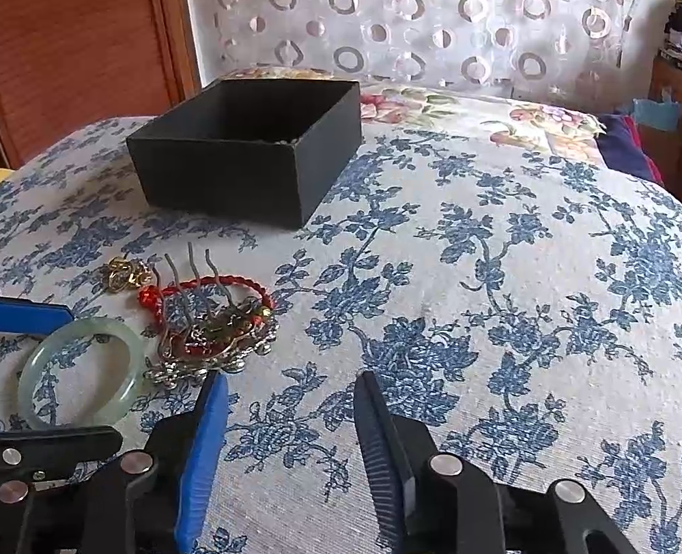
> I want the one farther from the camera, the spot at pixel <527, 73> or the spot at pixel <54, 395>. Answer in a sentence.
Between the spot at pixel <527, 73> and the spot at pixel <54, 395>, the more distant from the lens is the spot at pixel <527, 73>.
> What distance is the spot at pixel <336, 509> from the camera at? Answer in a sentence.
In this image, the depth of the spot at pixel <336, 509> is roughly 13.2 centimetres.
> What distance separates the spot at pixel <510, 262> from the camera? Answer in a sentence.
Looking through the camera, the spot at pixel <510, 262> is about 22.7 centimetres away.
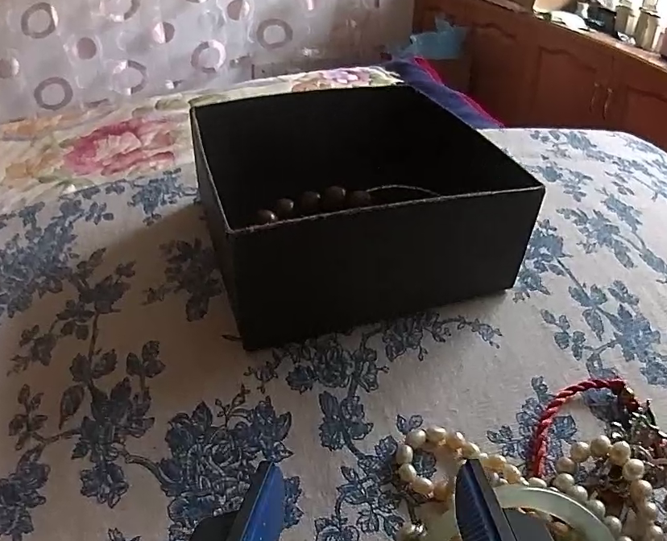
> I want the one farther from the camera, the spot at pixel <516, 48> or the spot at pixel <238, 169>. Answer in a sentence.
Between the spot at pixel <516, 48> and the spot at pixel <238, 169>, the more distant from the lens is the spot at pixel <516, 48>.
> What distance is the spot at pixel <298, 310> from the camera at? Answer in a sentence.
In this image, the depth of the spot at pixel <298, 310> is roughly 18.3 centimetres.
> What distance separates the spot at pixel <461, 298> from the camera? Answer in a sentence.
Looking through the camera, the spot at pixel <461, 298> is about 21.2 centimetres away.
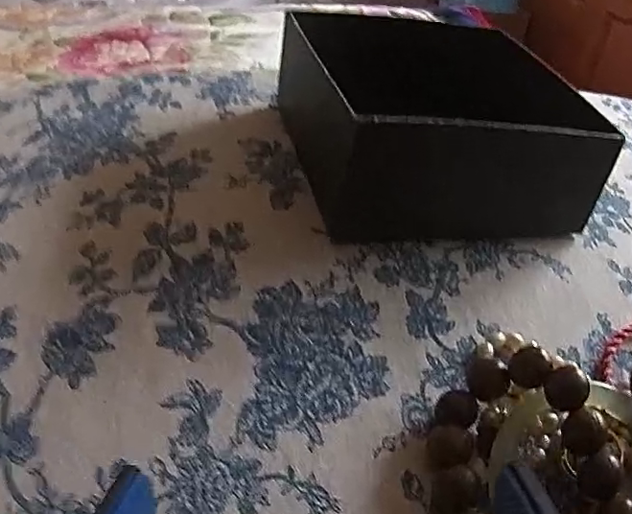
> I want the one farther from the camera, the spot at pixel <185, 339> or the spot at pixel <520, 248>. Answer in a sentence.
Between the spot at pixel <185, 339> and the spot at pixel <520, 248>, the more distant from the lens is the spot at pixel <520, 248>.
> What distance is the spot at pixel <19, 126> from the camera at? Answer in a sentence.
In this image, the depth of the spot at pixel <19, 126> is roughly 28.8 centimetres.
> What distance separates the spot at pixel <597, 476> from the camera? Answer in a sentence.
Looking through the camera, the spot at pixel <597, 476> is about 14.1 centimetres away.
